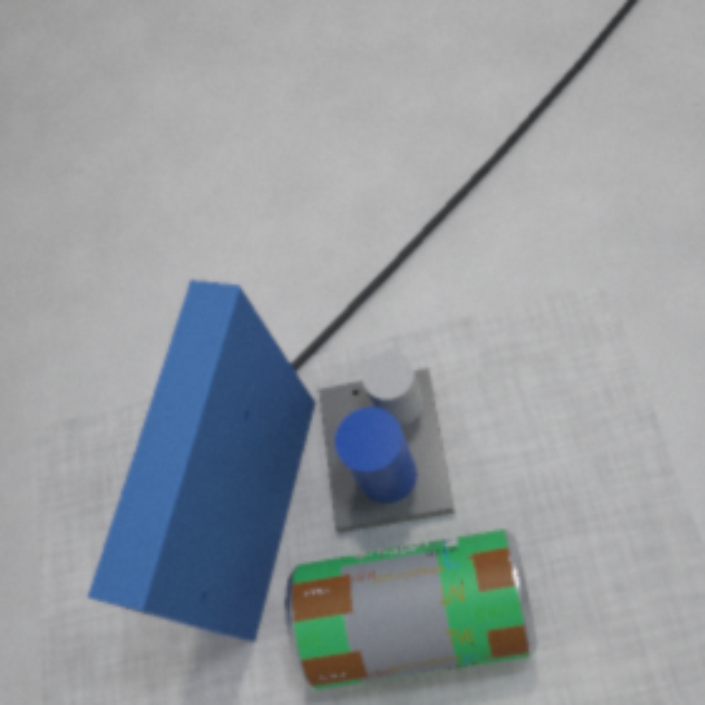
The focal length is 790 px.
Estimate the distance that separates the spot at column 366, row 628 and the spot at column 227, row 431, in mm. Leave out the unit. 118
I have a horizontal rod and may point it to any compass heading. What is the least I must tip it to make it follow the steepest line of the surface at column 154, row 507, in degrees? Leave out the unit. 0
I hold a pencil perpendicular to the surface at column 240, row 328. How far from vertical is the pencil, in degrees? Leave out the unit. 88
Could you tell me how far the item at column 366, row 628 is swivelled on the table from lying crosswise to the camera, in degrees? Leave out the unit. 7
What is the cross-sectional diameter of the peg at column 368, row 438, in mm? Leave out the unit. 35
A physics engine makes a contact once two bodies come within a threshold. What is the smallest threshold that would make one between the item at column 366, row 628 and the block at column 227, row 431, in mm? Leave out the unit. 24
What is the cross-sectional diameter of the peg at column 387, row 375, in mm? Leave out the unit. 29
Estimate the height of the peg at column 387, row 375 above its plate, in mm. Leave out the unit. 44
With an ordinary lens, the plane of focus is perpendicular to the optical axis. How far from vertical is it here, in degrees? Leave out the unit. 62
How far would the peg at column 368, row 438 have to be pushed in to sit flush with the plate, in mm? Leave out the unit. 67
